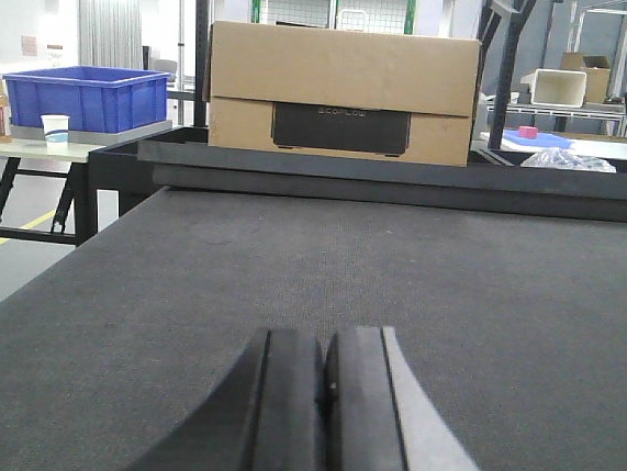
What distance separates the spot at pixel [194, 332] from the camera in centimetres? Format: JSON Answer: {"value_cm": 48.5}
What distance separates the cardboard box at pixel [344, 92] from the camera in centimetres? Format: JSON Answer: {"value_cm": 92.0}
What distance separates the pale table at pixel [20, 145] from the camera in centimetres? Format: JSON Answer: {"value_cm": 141.2}
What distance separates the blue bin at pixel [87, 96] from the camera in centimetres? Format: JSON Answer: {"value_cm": 144.4}
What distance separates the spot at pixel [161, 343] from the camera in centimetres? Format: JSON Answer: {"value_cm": 46.4}
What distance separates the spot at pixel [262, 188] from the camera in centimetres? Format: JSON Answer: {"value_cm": 94.7}
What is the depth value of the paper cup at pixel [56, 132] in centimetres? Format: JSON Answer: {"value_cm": 140.2}
